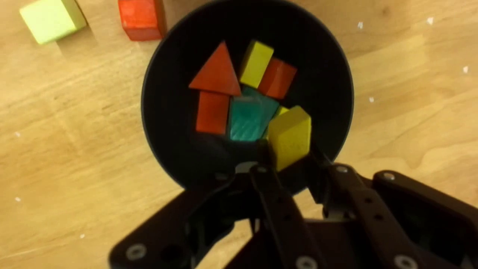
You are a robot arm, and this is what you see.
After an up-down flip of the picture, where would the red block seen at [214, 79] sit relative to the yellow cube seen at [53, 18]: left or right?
right
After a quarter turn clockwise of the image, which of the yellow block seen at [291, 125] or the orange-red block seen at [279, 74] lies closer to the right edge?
the orange-red block
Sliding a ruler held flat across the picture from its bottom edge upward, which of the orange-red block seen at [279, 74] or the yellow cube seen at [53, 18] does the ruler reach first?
the orange-red block
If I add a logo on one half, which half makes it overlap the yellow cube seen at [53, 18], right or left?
left
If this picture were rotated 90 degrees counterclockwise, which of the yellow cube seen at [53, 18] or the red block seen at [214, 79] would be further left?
the yellow cube
